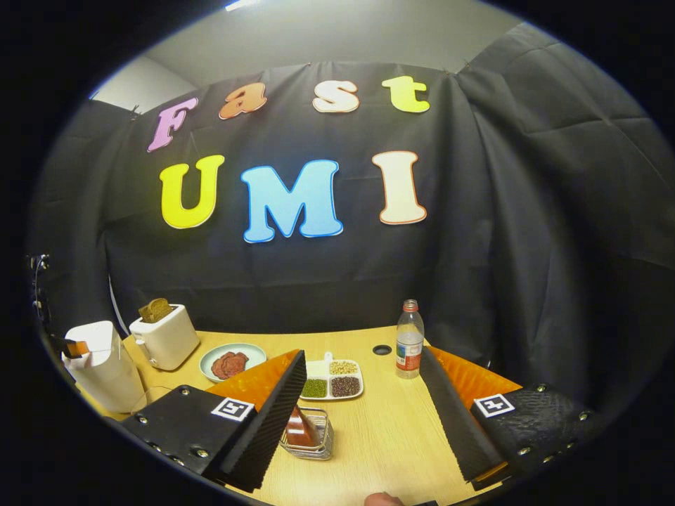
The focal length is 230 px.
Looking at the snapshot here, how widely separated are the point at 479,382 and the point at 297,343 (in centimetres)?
66.4

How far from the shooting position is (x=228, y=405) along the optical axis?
65mm

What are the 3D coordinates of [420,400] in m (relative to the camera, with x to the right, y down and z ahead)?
(0.163, 0.351, 0.348)

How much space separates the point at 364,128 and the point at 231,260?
0.767m

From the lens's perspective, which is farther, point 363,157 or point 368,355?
point 363,157

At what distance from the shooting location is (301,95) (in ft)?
2.434

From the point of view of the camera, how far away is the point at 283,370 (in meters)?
0.115

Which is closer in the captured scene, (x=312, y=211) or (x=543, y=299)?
(x=543, y=299)

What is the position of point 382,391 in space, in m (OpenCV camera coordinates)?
(0.090, 0.348, 0.401)

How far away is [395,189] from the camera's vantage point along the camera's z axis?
0.743m

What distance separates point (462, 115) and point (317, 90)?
0.632m

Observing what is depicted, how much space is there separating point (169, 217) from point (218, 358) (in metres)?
0.689

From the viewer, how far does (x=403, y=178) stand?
73.8cm

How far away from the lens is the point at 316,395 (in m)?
0.403

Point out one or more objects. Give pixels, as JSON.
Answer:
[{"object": "wire chopstick holder", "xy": [308, 436]}, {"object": "wooden table", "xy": [394, 429]}, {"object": "rice cooker", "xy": [102, 372]}, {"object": "water bottle", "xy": [408, 340]}]

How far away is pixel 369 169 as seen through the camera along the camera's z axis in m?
0.755

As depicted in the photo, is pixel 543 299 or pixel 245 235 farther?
pixel 245 235

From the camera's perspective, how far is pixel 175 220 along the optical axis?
0.771 meters
